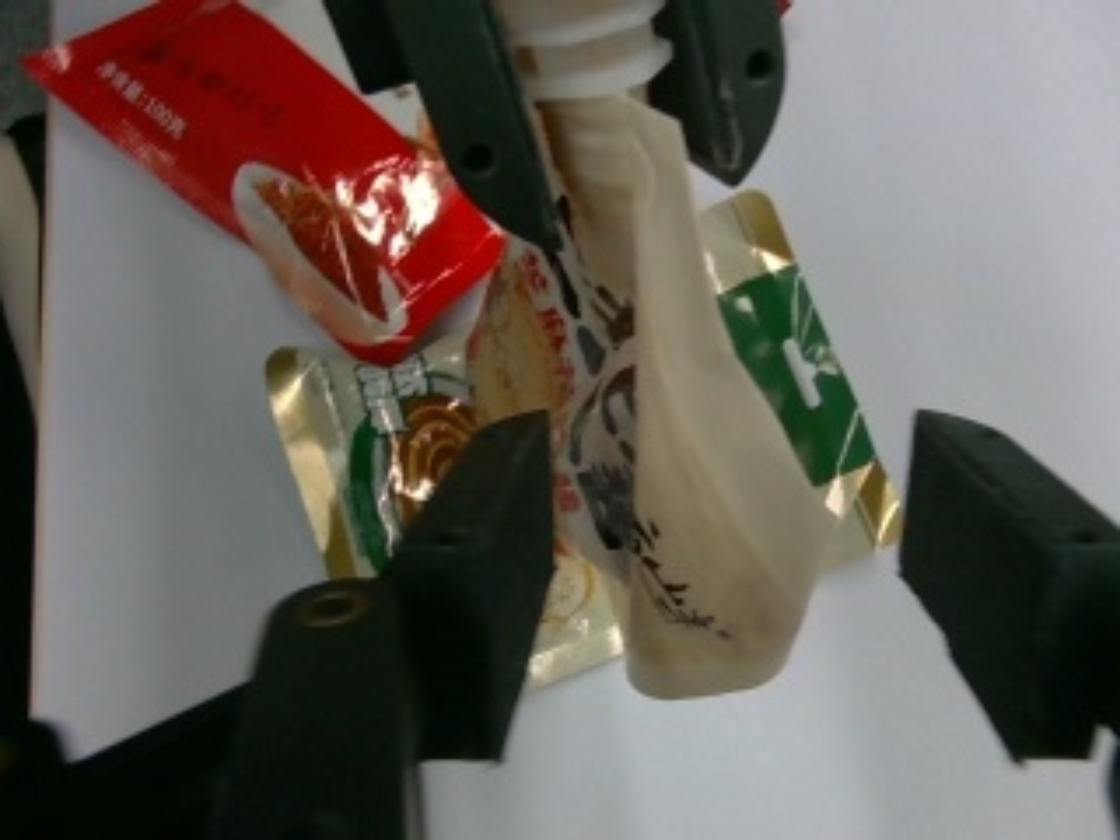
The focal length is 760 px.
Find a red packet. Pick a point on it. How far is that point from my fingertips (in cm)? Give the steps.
Where the fingertips would meet: at (727, 463), depth ≈ 11.2 cm
Red packet: at (190, 82), depth ≈ 24.9 cm
Ahead = object depth - fingertip depth = 24.9 - 11.2 = 13.7 cm
Right of the fingertips ≈ -16.6 cm
Down from the fingertips ≈ -11.8 cm
Distance = √(ahead² + right² + down²) = √(13.7² + (-16.6)² + (-11.8)²) = 24.5 cm
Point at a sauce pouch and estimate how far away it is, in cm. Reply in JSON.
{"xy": [376, 425], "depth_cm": 22.6}
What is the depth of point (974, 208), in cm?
31.2
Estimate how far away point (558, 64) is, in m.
0.073
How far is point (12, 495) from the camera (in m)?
0.252
